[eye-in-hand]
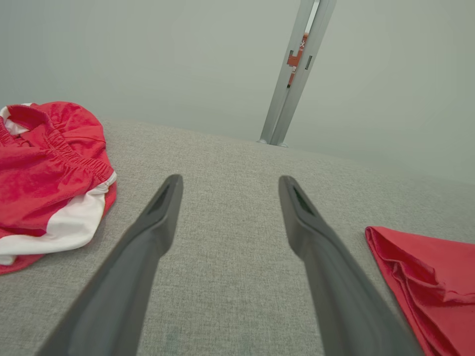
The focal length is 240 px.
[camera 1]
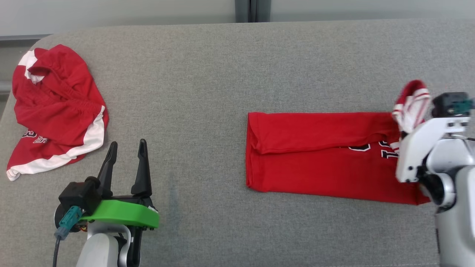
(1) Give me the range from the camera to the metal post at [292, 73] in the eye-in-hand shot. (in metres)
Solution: 0.657 m.
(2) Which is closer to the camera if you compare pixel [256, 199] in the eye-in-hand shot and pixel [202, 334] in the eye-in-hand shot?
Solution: Pixel [202, 334] in the eye-in-hand shot.
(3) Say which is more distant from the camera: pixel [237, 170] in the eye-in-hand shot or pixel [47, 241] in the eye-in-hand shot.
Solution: Pixel [237, 170] in the eye-in-hand shot.
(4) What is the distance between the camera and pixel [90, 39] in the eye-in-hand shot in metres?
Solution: 0.573 m.
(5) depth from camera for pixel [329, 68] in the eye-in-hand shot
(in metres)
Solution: 0.654 m.
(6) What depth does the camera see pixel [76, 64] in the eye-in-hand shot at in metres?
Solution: 0.603 m.
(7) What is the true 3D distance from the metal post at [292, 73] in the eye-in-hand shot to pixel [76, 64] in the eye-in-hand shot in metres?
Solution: 0.583 m.
